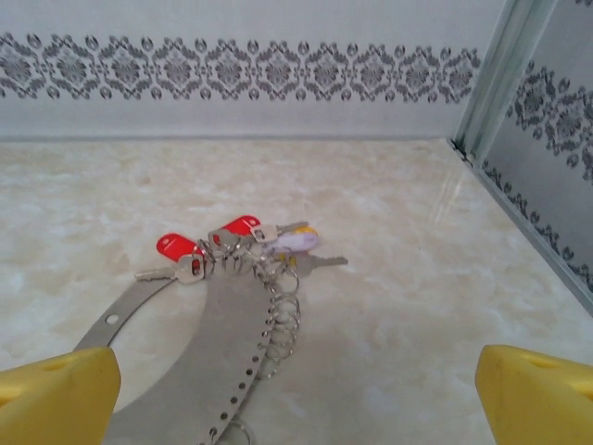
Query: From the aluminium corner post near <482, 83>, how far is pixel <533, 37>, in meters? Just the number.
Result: 0.071
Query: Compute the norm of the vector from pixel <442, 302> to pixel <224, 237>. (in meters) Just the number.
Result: 0.185
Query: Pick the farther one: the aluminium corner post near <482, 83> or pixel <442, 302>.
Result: aluminium corner post near <482, 83>
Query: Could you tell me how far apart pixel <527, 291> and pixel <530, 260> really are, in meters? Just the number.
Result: 0.041
